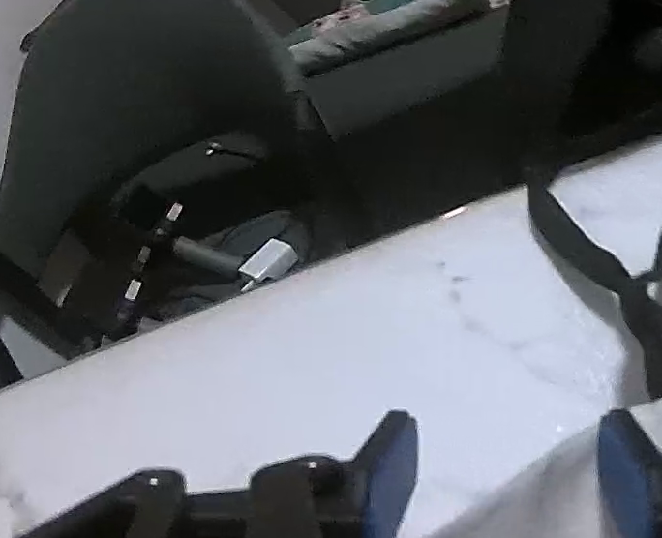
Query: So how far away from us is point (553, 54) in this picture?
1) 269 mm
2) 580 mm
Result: 2
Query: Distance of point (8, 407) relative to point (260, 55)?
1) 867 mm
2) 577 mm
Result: 2
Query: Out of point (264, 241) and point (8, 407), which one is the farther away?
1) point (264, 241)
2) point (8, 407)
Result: 1
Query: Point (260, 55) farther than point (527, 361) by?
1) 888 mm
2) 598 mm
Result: 2
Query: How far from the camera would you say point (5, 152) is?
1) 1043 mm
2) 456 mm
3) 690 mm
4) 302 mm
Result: 1
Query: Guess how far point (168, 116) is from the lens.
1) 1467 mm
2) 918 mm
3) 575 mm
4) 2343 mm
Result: 2
